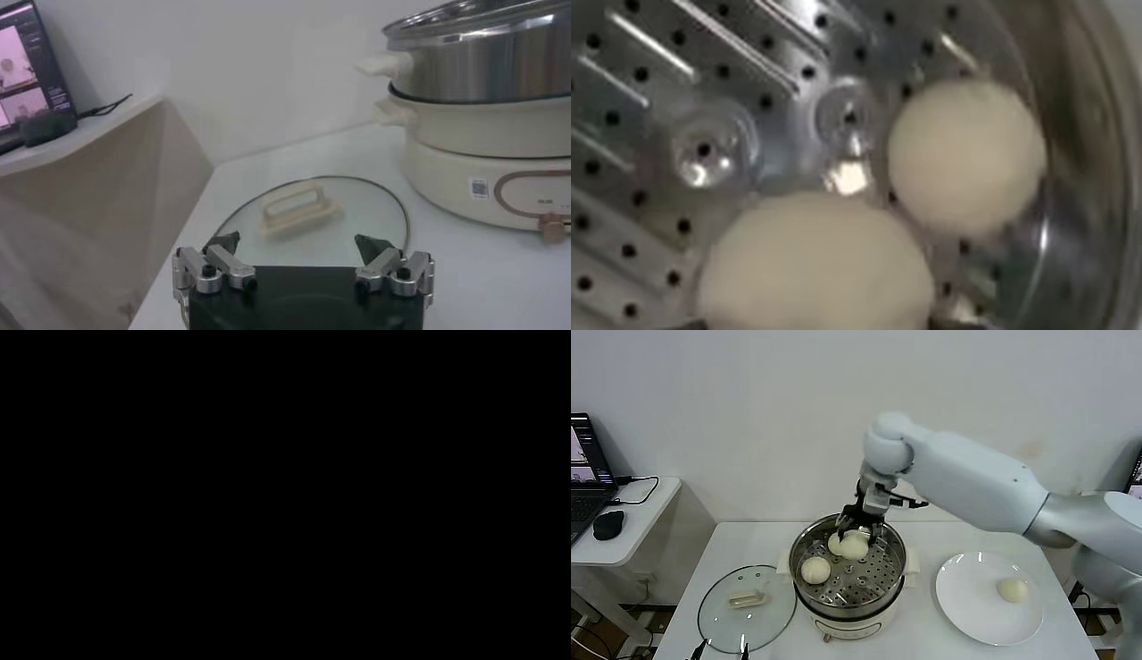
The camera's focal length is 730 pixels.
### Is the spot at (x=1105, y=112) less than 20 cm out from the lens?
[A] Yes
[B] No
[B]

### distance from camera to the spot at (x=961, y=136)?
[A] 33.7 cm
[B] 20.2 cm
[A]

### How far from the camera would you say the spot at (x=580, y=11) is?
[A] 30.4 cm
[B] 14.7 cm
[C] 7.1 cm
[A]

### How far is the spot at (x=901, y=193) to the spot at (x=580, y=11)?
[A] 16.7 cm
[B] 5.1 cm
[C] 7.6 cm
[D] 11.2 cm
[A]

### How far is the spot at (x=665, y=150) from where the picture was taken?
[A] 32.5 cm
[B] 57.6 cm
[A]

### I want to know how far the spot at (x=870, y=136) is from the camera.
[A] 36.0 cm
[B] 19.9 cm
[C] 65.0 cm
[A]

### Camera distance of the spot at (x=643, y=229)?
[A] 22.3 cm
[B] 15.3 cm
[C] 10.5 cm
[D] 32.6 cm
[D]

